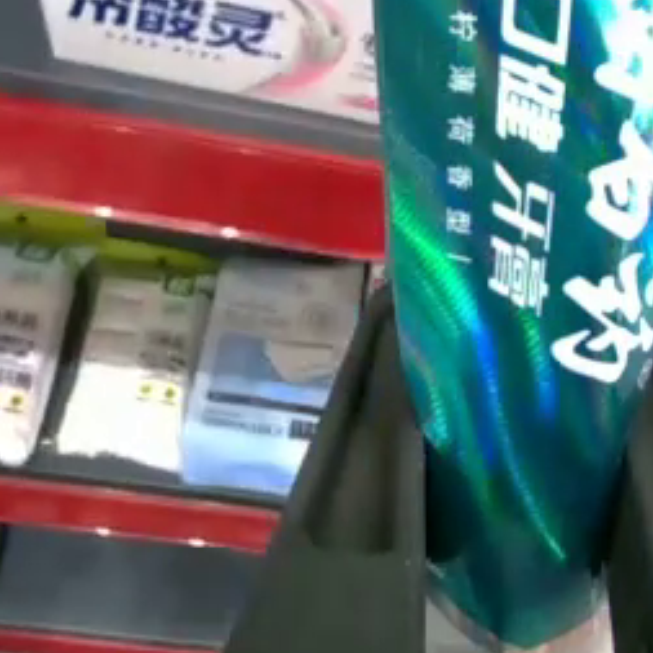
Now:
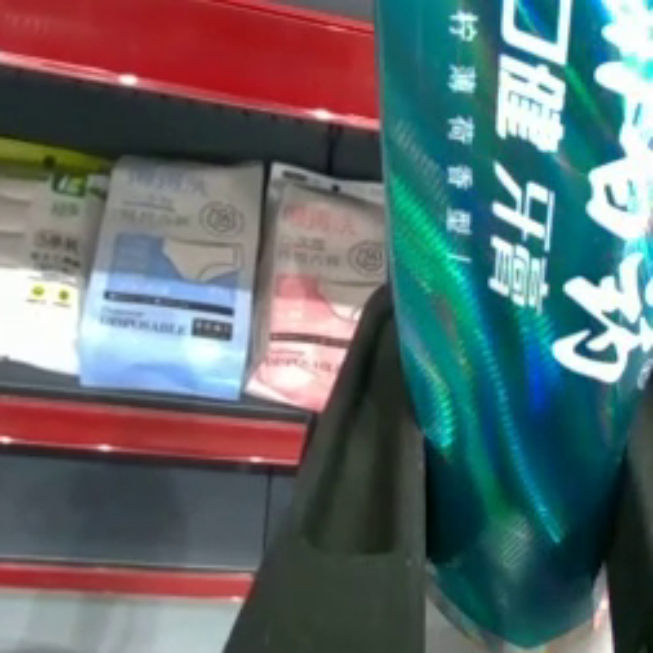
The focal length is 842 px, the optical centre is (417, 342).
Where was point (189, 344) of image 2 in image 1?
[286, 445]
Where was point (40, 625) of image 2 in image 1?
out of view
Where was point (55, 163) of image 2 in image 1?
[167, 264]
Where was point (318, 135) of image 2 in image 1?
hidden
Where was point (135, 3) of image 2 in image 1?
[246, 167]
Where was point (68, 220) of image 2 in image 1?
[177, 320]
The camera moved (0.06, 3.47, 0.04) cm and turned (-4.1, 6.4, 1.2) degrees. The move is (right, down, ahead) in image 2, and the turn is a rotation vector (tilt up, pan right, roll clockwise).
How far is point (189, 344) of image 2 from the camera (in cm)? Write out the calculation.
Same point in image 1: (286, 445)
Lens distortion: small
Without the rotation = (286, 445) rotated by (4.1, -6.4, -1.2) degrees = (190, 390)
Parallax in y = 390 - 344 = 46 px
Pixels from centre = 390 - 342 = 48 px
Depth = (focal length × move down - pixels from centre × move ahead) / parallax = (842 × 3.47 - 48 × 0.04) / 46 = (2921.74 - 1.92) / 46 = 2919.82 / 46 = 63.5 cm
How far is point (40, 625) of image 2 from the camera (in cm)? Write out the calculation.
Same point in image 1: out of view, so can't triangulate
Estimated depth ≈ 97.8 cm
